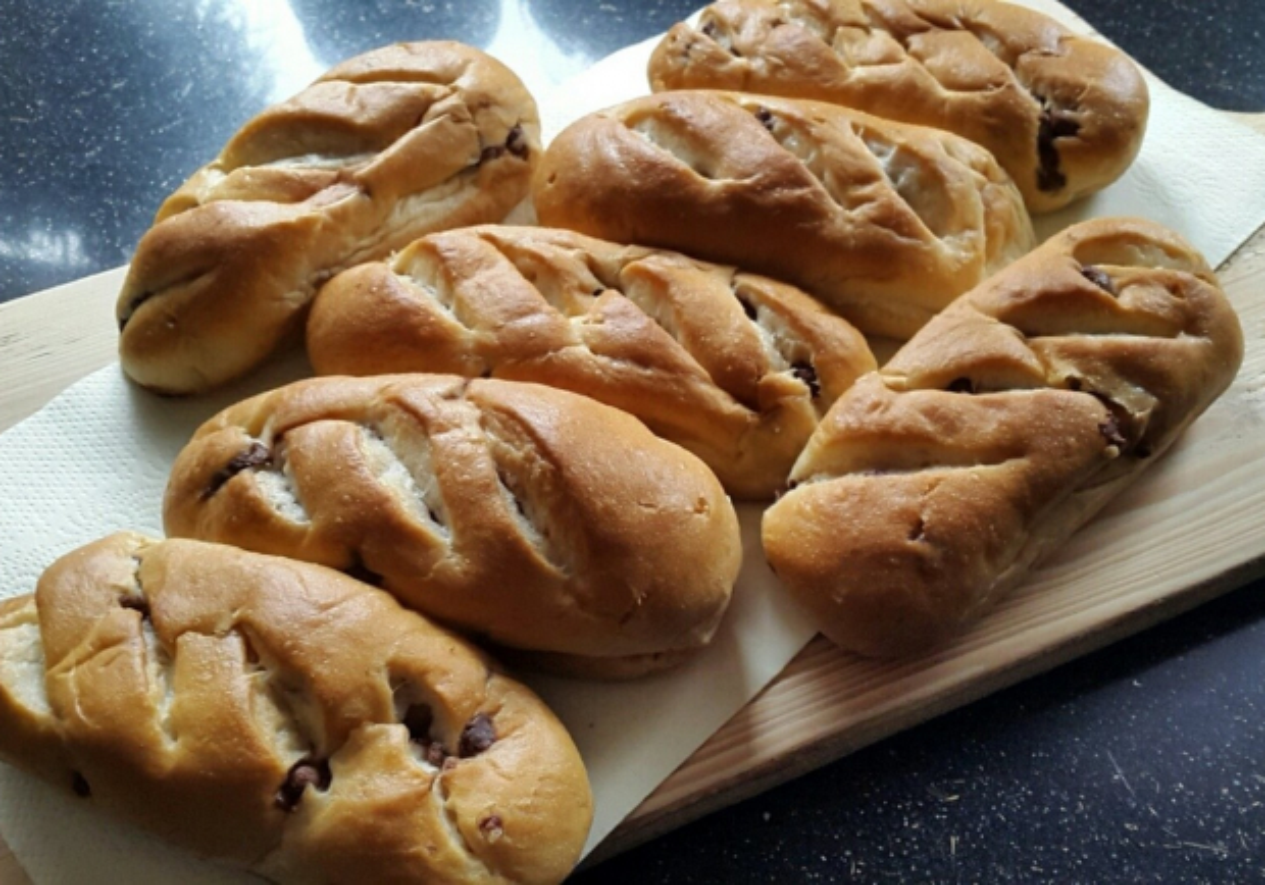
Width-wise, the golden brown bread roll at <478, 510> comes in at 58 mm.
From the lens, the golden brown bread roll at <478, 510> is about 385 mm away.
Tip to tip, the golden brown bread roll at <478, 510> measures about 133 mm.
